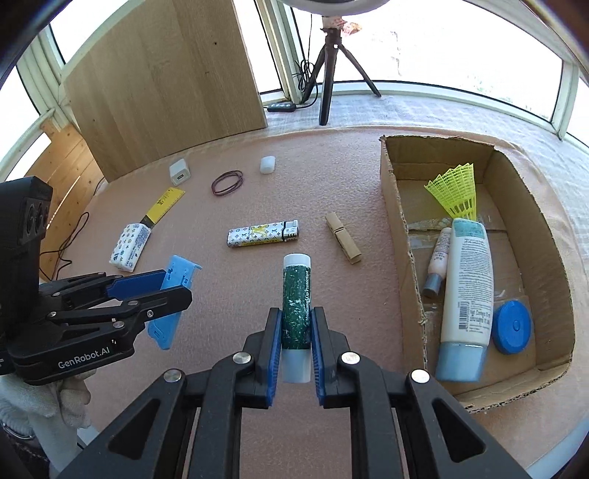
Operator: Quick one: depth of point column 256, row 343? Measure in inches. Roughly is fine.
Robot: 4 in
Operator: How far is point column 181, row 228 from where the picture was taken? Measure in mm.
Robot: 298 mm
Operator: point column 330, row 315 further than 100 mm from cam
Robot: Yes
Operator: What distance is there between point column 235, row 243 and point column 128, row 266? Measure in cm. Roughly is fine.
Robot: 18 cm
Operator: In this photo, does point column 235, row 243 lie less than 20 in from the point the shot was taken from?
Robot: Yes
